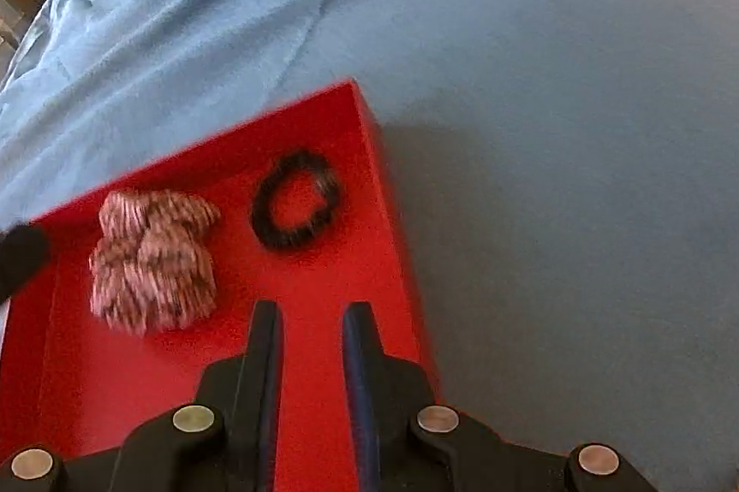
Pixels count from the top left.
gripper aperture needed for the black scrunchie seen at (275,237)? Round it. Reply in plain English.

The physical width of the black scrunchie seen at (275,237) comes out to 5cm.

